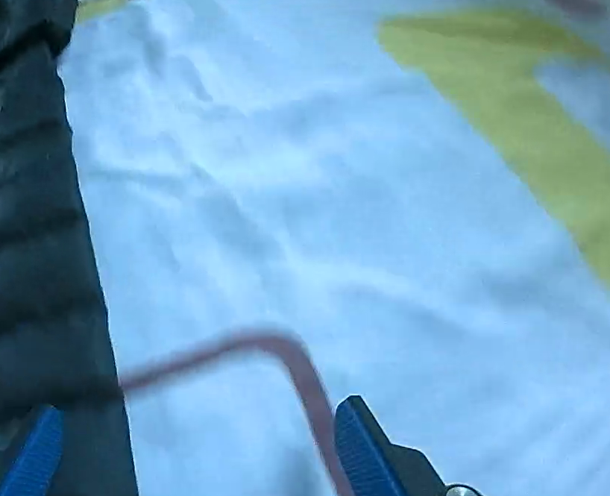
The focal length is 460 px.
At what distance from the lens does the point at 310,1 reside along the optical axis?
0.317 m

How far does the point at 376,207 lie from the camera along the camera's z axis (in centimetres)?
17.5

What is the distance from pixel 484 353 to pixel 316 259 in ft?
0.216

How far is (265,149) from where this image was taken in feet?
0.643

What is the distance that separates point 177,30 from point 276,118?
0.137 metres

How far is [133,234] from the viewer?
0.165 meters

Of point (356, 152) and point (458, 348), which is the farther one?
point (356, 152)

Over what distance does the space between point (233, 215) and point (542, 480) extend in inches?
5.61

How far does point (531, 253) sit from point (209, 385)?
0.421ft

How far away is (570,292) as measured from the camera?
15.3cm

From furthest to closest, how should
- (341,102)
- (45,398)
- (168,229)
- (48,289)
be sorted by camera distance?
(341,102)
(168,229)
(48,289)
(45,398)

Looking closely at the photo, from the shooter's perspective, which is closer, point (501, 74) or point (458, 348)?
point (458, 348)

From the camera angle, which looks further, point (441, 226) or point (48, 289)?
point (441, 226)

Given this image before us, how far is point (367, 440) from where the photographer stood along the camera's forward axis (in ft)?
0.300

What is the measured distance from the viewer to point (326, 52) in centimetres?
25.4

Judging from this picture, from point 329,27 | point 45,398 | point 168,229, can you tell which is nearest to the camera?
point 45,398

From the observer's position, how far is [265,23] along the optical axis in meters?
0.285

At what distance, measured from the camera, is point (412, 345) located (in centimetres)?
14.0

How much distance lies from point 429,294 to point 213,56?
0.616ft

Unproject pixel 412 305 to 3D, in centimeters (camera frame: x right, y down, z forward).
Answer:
(3.6, 1.8, 14.8)

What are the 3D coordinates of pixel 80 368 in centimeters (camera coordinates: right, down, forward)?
(-6.6, 3.6, 12.1)

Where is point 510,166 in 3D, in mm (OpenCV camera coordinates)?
(96, -38, 193)

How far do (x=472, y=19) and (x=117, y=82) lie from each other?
0.264 meters
